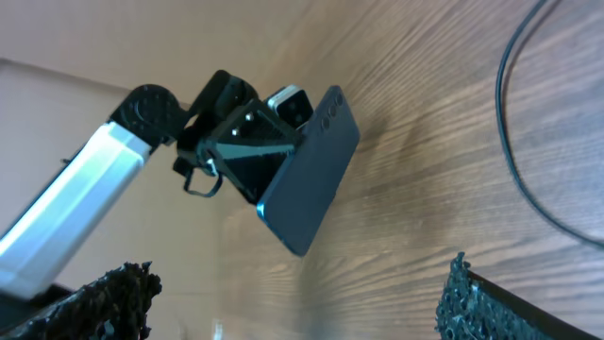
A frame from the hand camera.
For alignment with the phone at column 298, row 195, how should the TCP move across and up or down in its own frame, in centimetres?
left: 0.1 centimetres, down: 5.9 centimetres
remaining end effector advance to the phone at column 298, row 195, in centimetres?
15.9 centimetres
